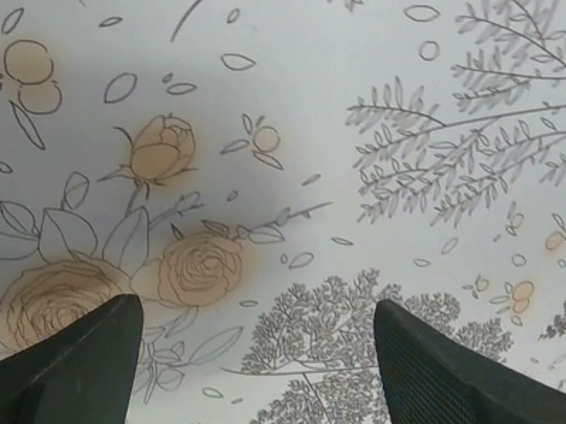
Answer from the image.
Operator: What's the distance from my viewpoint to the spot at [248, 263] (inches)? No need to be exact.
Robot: 7
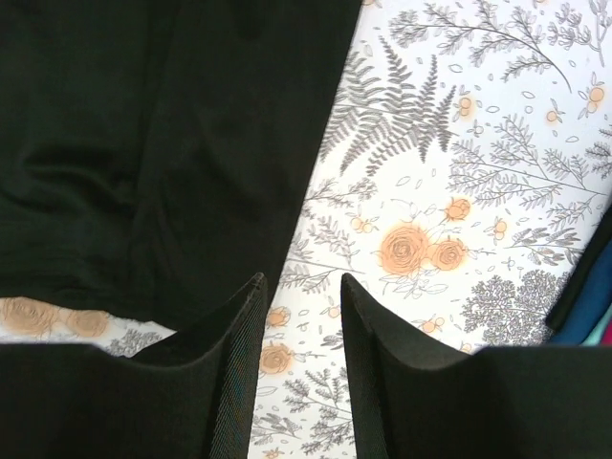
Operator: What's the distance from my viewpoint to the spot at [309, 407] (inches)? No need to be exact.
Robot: 13
